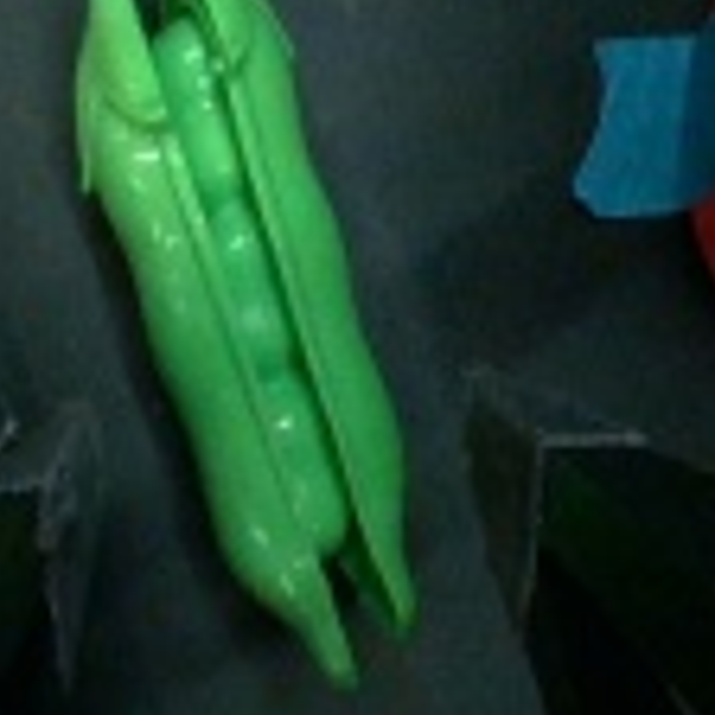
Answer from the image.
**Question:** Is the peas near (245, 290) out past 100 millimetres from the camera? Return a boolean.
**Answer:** true

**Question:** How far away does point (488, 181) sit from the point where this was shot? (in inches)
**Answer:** roughly 6.8 inches

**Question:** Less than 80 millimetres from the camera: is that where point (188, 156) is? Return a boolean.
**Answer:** false

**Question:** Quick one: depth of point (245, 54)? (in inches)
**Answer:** roughly 5.4 inches

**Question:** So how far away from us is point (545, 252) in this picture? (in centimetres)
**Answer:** roughly 17.6 centimetres

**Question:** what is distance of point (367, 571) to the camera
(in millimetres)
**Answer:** roughly 146 millimetres

